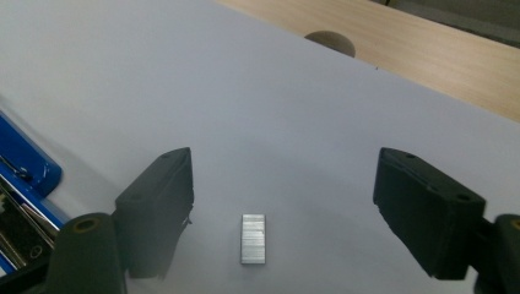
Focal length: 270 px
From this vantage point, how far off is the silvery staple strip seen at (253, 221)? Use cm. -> ~14.4 cm
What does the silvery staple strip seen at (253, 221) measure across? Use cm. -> ~1.2 cm
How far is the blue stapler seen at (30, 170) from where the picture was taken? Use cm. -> ~15.5 cm
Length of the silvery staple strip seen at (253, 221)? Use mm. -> ~24 mm
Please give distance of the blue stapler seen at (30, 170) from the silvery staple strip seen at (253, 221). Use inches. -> ~5.3 in
